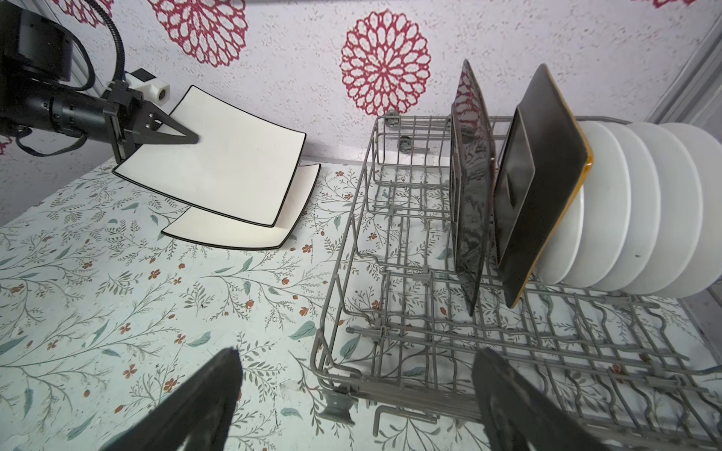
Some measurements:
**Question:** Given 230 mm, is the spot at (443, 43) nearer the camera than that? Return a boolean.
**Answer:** false

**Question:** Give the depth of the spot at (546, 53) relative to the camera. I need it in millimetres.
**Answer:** 401 mm, roughly.

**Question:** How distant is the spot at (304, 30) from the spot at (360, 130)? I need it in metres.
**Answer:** Approximately 0.201 m.

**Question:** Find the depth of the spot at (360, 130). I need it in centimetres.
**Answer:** Approximately 56.6 cm.

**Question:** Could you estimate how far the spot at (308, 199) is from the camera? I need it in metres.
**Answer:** 0.466 m, roughly.

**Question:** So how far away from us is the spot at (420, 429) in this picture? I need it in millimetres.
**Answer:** 244 mm.

